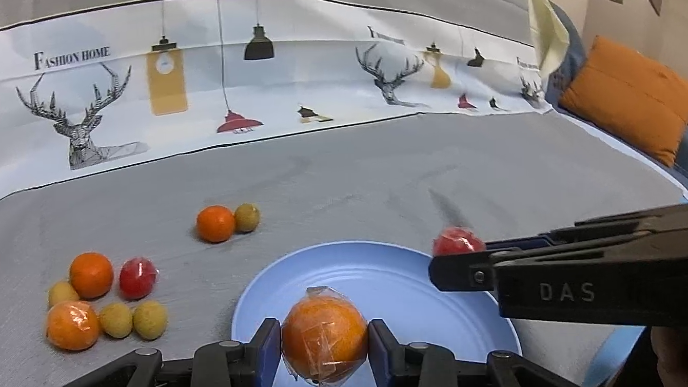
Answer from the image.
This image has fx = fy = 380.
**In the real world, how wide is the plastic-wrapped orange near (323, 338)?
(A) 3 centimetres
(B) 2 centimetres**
(A)

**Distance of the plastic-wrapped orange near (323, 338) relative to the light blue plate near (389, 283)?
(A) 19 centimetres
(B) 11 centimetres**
(A)

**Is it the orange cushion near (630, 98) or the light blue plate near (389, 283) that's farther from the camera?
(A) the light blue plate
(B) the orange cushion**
(B)

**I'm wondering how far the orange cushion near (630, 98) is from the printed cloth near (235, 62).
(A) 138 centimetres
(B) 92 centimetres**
(A)

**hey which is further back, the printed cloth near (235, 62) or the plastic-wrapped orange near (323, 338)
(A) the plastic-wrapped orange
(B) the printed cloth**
(B)

